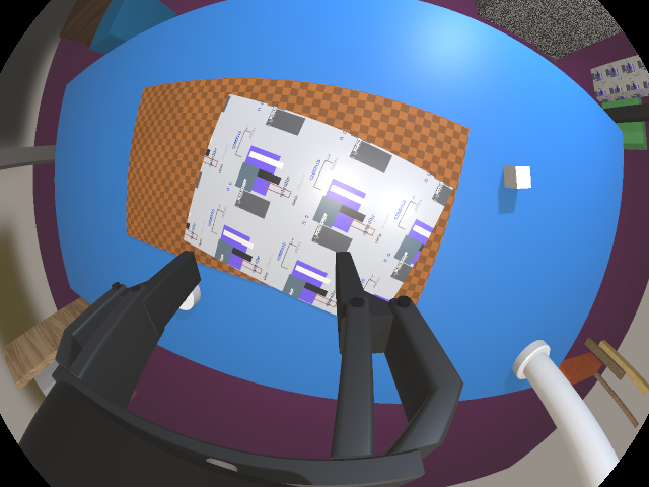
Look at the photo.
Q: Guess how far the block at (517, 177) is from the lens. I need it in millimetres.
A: The depth is 195 millimetres.
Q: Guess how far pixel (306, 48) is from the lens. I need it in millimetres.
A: The depth is 206 millimetres.
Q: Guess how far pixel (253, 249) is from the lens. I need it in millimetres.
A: The depth is 278 millimetres.
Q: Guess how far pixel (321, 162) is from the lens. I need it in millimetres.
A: The depth is 242 millimetres.
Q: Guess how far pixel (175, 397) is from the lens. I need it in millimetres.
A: The depth is 1588 millimetres.
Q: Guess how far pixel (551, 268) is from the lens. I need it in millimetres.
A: The depth is 241 millimetres.
